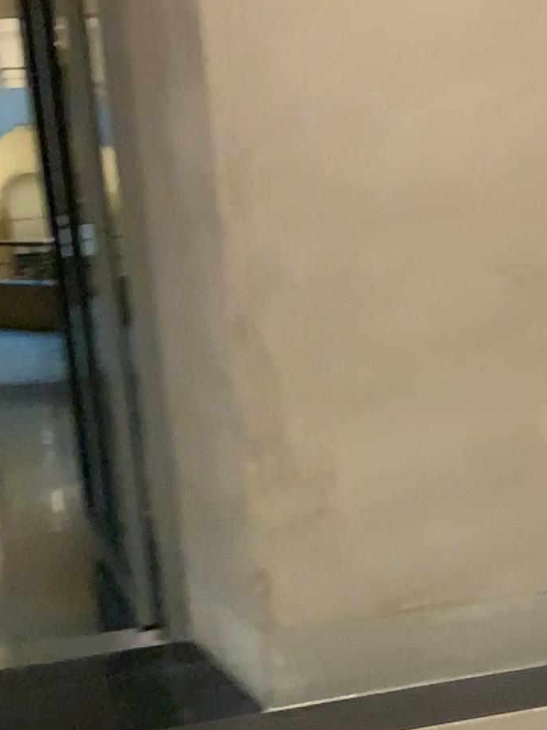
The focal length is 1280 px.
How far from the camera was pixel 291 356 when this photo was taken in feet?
10.7

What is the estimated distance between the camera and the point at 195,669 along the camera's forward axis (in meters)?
3.74

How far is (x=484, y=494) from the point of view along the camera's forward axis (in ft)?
11.2

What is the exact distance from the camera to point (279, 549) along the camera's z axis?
3352 mm

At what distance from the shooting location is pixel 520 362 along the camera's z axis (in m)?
3.38

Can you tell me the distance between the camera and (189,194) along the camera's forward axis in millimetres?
3337

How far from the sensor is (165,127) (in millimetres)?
3312

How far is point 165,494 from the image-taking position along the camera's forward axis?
12.4 ft

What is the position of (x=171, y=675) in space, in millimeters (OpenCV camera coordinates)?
(-298, 903, 3706)

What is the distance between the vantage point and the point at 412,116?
10.6ft

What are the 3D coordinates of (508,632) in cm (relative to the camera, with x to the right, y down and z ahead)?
(66, 75, 352)

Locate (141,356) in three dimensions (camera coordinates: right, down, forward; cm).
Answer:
(-37, -2, 362)
